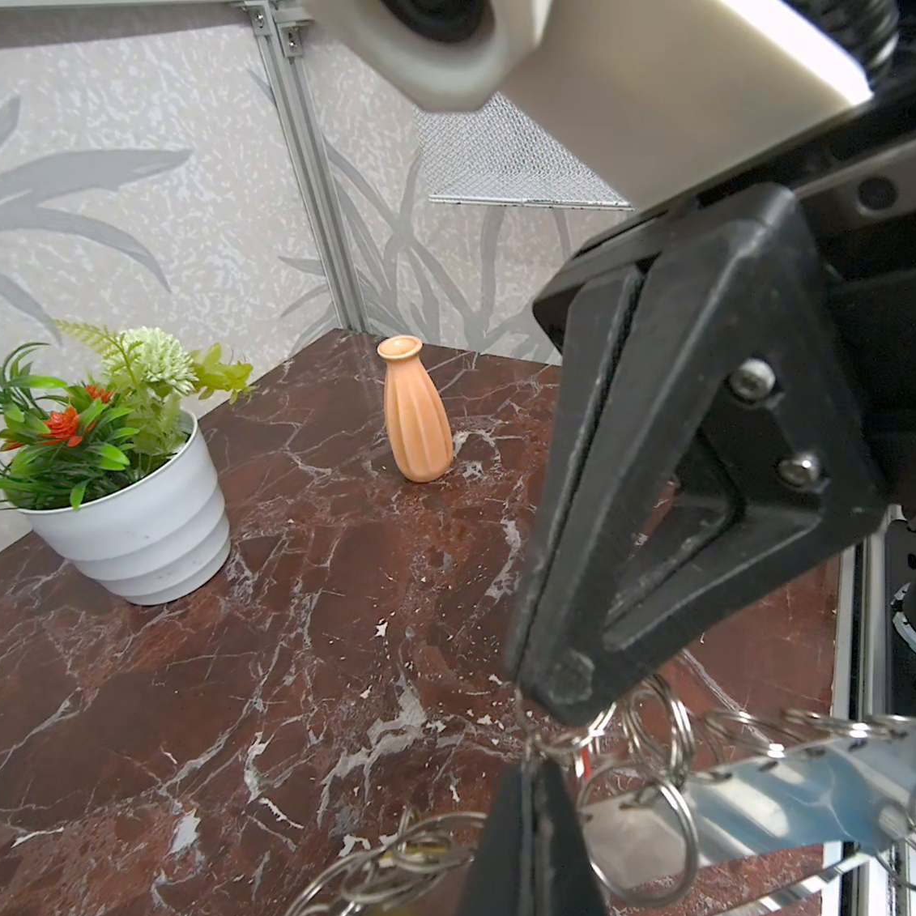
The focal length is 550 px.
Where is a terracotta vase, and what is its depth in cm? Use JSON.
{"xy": [414, 406], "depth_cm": 49.4}
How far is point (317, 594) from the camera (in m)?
0.447
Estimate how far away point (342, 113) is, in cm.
69.8
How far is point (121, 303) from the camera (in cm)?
59.1
